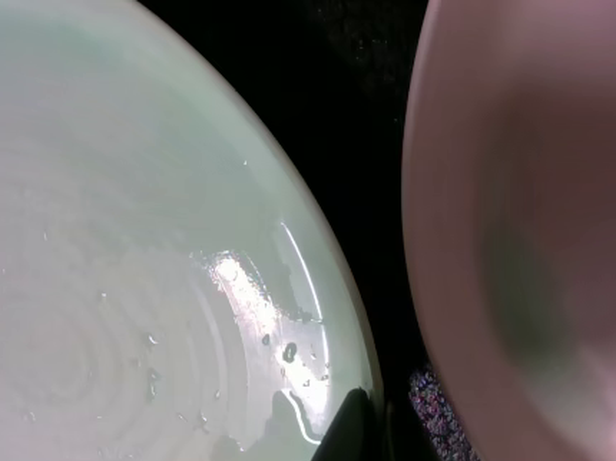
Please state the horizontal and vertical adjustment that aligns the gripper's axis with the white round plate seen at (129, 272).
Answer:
Shift 2.1 inches left and 0.9 inches up.
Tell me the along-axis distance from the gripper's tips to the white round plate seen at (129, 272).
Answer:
Still 0.9 inches.
